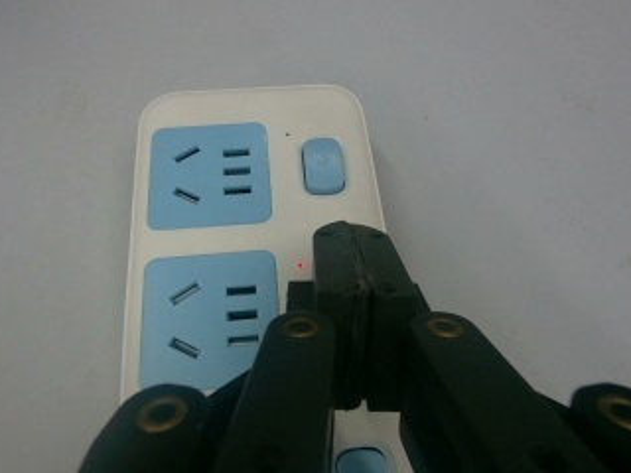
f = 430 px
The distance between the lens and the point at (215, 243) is 0.113 m.
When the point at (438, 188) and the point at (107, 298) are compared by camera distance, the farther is the point at (438, 188).
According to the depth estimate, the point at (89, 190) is 0.150 m from the camera.
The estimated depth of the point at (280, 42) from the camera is 0.181 m.
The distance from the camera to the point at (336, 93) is 0.136 m.
